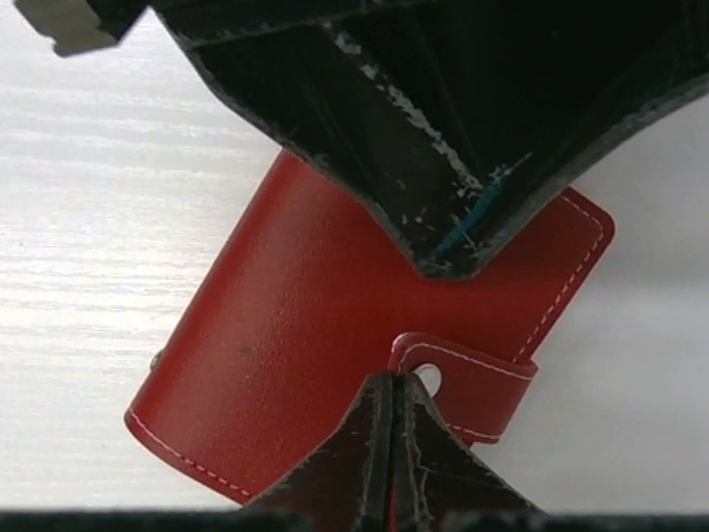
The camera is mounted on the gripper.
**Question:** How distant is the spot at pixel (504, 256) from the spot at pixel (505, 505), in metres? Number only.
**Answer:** 0.086

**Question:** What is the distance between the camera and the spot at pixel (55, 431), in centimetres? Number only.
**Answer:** 18.3

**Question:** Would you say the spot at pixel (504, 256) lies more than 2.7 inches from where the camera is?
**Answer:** Yep

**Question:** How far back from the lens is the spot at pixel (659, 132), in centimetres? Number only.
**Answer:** 17.6

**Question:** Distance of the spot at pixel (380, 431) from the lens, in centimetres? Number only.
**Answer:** 10.5

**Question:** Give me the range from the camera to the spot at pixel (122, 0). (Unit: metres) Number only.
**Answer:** 0.071

